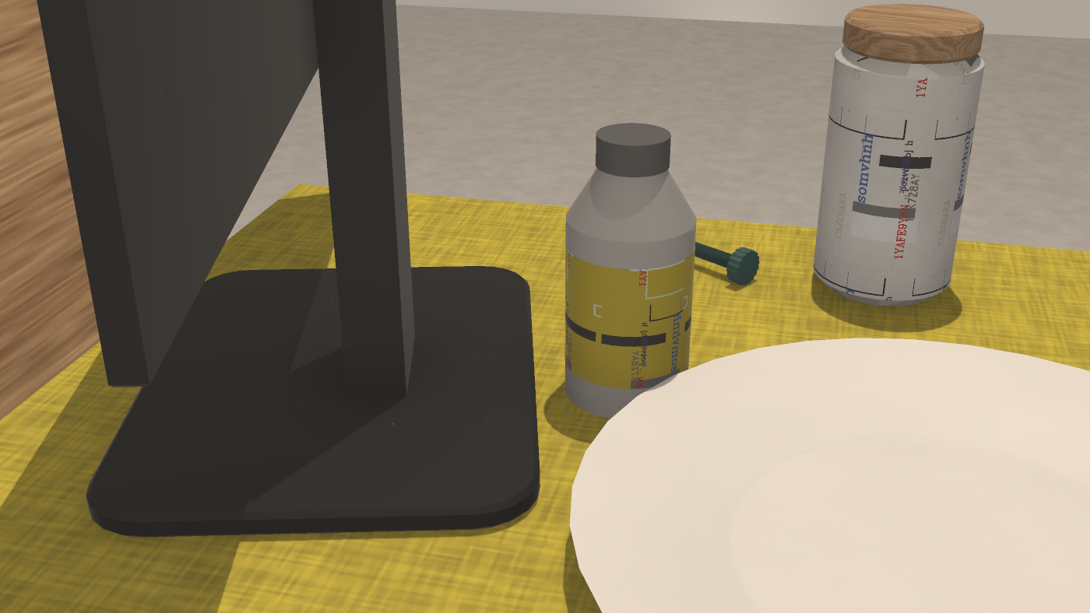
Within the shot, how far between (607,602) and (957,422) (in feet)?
0.65

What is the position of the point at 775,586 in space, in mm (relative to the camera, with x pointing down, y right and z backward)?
(94, 78, -402)

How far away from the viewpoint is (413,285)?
0.61 metres

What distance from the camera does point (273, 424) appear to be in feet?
1.59

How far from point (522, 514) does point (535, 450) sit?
0.103 ft

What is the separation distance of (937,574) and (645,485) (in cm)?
10.5

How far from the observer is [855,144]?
57.5 cm

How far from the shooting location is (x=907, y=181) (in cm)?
57.0

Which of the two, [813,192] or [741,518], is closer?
[741,518]

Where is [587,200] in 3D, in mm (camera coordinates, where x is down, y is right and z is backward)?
(-43, 17, -483)

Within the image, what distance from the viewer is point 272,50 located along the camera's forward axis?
1.195ft

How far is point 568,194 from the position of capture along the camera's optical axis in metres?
3.08

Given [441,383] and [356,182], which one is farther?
[441,383]

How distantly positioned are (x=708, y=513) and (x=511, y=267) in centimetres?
24.8

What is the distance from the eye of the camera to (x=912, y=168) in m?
0.57

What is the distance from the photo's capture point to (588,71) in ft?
13.67

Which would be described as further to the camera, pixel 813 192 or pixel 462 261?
pixel 813 192
